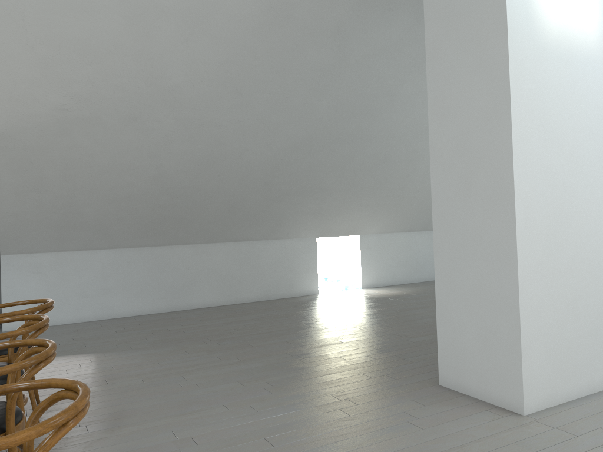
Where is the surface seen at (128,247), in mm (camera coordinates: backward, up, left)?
(-6926, -493, 2293)

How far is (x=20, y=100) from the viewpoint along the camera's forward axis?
15.2 feet

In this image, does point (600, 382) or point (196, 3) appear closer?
point (600, 382)

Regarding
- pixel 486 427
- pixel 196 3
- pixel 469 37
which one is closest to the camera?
pixel 486 427

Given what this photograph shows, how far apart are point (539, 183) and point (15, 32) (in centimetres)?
404

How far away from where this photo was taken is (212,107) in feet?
17.8

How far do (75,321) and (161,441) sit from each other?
424cm

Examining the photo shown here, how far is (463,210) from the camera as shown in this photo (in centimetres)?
346

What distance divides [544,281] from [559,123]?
101 cm

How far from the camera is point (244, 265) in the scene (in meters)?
7.73

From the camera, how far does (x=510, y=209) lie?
3131mm

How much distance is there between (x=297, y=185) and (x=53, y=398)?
5.51 meters

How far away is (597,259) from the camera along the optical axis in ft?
11.4

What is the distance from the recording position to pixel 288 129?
6.09 metres

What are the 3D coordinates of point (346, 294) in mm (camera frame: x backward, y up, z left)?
(-8176, -1320, -706)

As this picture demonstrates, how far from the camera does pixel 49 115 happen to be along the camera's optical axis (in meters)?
4.87

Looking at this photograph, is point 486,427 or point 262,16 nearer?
point 486,427

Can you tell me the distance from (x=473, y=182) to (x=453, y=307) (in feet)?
2.83

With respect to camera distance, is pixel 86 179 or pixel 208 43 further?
pixel 86 179

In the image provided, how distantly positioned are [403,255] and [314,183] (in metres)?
2.86

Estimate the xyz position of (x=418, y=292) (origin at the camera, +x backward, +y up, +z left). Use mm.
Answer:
(-8091, -1279, -1821)

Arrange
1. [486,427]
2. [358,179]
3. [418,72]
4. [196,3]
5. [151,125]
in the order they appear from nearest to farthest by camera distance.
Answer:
[486,427] → [196,3] → [151,125] → [418,72] → [358,179]

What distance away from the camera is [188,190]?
639cm
